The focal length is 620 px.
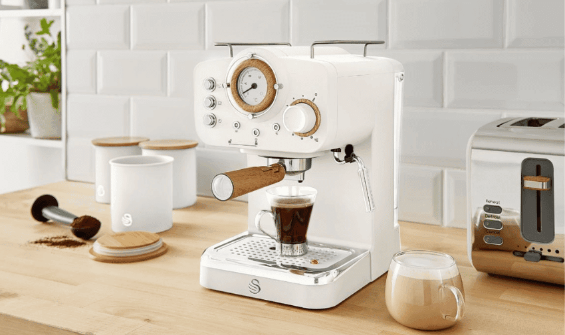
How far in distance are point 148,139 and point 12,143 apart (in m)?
0.63

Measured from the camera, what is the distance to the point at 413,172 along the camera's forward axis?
1.28m

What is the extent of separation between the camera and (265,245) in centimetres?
97

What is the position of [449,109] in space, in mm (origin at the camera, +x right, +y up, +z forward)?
(329, 116, 1220)

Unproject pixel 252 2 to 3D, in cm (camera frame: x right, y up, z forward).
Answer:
(-7, 37, 139)

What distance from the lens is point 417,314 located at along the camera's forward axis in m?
0.76

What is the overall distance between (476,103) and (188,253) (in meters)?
0.62

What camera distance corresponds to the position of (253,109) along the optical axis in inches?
32.9

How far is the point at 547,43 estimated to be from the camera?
1111mm

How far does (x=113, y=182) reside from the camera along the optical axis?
3.88ft

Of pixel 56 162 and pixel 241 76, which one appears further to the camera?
pixel 56 162

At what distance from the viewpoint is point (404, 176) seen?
1.29 meters

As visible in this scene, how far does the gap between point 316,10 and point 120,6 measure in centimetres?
57

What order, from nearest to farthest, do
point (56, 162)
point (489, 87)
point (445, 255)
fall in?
point (445, 255)
point (489, 87)
point (56, 162)

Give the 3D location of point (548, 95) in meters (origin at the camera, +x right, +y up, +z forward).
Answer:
(0.48, 0.13, 1.12)

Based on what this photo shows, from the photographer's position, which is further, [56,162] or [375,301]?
[56,162]

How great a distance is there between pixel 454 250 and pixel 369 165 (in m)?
0.28

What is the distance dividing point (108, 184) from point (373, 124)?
0.74 m

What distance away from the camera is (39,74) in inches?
68.3

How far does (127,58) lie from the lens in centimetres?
160

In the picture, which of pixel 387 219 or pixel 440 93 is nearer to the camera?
pixel 387 219

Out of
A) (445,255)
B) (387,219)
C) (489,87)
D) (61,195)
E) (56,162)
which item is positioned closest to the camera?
(445,255)

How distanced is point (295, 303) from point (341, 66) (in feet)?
1.07
